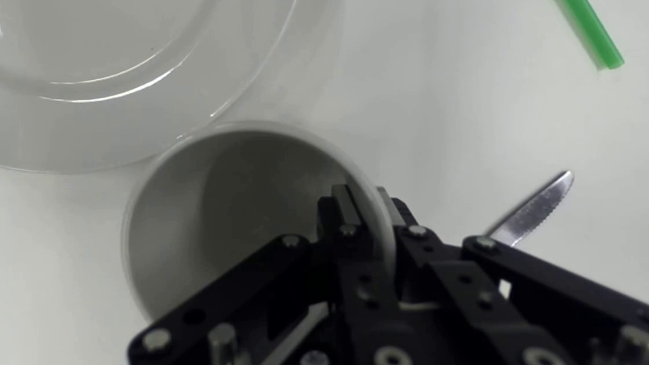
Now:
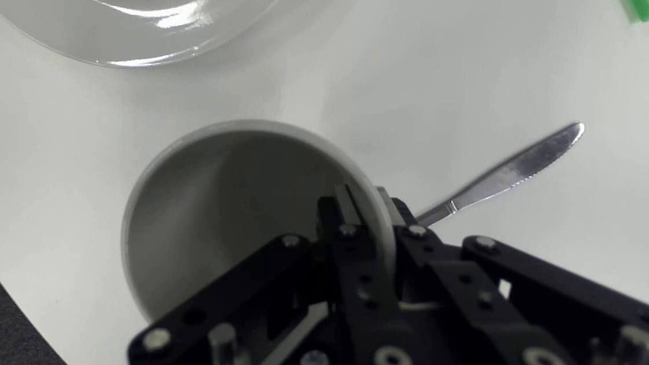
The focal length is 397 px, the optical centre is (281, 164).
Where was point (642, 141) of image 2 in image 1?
[627, 181]
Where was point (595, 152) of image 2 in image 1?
[587, 196]
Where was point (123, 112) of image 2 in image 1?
[85, 213]
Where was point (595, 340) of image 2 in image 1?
on the gripper
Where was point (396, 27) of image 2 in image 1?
[381, 93]
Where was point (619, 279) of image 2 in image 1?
hidden
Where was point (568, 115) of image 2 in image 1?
[557, 163]
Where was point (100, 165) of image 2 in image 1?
[60, 277]
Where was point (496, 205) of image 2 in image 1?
hidden
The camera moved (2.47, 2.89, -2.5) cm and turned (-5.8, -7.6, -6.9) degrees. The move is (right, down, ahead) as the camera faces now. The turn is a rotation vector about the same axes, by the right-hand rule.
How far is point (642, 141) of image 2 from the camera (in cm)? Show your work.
Same point in image 1: (627, 181)
Lens distortion: small
Without the rotation = (627, 181) rotated by (5.8, 7.6, 6.9) degrees = (727, 191)
Shift in x = 727 - 642 = 85 px
Pixels from centre = 727 - 281 = 446 px
Depth = (focal length * move right - pixels from centre * move ahead) / shift = (397 * 2.47 - 446 * (-2.5)) / 85 = (980.59 - (-1115)) / 85 = 2095.59 / 85 = 24.7 cm
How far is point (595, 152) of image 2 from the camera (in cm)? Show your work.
Same point in image 1: (587, 196)
Lens distortion: small
Without the rotation = (587, 196) rotated by (5.8, 7.6, 6.9) degrees = (673, 201)
Shift in x = 673 - 595 = 78 px
Pixels from centre = 673 - 281 = 392 px
Depth = (focal length * move right - pixels from centre * move ahead) / shift = (397 * 2.47 - 392 * (-2.5)) / 78 = (980.59 - (-980)) / 78 = 1960.59 / 78 = 25.1 cm
